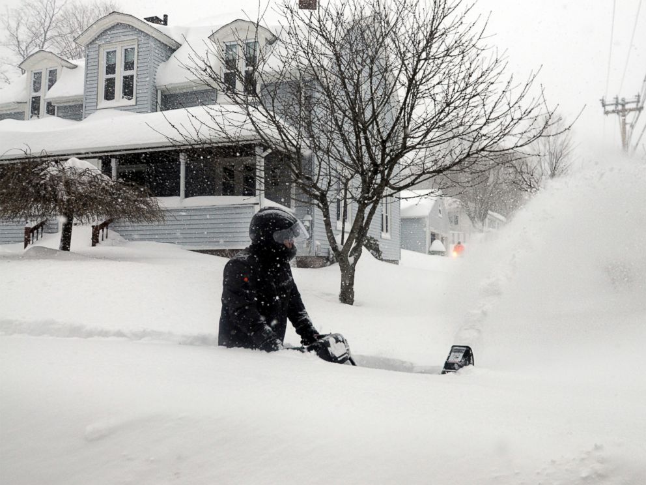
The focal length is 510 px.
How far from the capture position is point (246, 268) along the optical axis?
306cm

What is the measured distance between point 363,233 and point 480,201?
84.0 ft

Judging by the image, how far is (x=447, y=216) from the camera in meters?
40.4

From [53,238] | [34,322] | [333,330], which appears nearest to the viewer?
[34,322]

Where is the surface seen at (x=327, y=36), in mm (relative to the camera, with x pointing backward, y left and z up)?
(-9570, -80, 3891)

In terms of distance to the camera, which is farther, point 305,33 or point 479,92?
point 305,33

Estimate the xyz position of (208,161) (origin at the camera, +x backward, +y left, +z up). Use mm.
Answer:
(-13703, 3099, 2198)

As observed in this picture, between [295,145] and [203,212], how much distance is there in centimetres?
437

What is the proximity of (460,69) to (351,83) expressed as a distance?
198 centimetres

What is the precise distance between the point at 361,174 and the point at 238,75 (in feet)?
9.34

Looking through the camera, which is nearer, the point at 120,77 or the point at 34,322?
the point at 34,322

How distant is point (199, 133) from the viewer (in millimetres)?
12320

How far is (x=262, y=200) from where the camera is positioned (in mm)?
12547

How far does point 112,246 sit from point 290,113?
638cm

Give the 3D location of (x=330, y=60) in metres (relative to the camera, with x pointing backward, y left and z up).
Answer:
(-9.55, -0.14, 3.44)

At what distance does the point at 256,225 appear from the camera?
3.21m

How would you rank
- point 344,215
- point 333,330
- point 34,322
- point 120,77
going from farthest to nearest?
point 120,77 → point 344,215 → point 333,330 → point 34,322

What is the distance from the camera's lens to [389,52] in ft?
31.7

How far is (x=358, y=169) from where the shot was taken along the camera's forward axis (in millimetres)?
9328

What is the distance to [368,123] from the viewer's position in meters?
8.89

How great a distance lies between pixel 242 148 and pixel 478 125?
5.70 metres

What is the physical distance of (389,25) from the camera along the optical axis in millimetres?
9117

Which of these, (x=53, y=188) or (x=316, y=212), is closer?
(x=53, y=188)
